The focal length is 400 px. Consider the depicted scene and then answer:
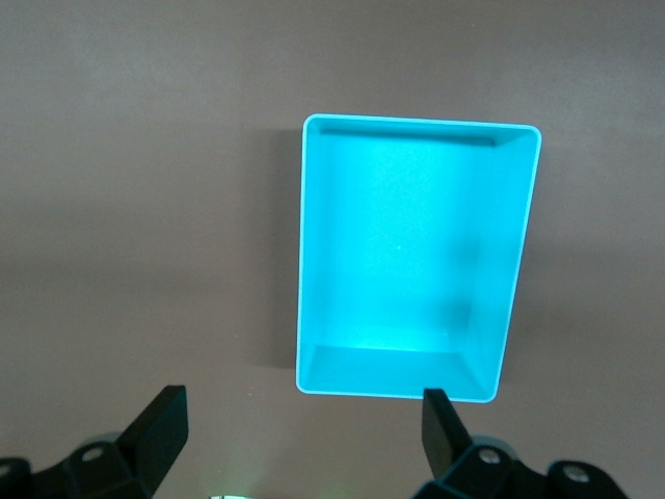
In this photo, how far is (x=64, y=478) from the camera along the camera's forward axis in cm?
9.8

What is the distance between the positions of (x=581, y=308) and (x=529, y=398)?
154mm

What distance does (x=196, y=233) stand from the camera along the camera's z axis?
54.0cm

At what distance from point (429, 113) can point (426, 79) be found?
40 mm

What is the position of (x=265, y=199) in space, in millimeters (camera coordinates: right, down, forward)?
(-91, -68, 526)

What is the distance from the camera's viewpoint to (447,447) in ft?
0.38

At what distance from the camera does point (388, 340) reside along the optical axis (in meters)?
0.57

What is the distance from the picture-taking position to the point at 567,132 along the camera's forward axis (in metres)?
0.50

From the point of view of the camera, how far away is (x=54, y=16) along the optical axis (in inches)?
18.71

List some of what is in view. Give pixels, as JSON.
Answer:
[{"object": "turquoise bin", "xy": [313, 260]}]

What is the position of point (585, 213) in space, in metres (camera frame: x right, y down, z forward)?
(0.327, -0.049, 0.521)

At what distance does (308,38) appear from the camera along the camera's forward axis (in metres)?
0.48

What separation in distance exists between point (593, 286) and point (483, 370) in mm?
200

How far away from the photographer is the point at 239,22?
1.550ft

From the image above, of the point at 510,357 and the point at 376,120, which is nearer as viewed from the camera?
the point at 376,120

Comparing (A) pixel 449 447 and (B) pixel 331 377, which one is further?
(B) pixel 331 377

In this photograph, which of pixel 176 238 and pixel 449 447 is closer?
pixel 449 447

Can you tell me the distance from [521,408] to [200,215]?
0.54 meters
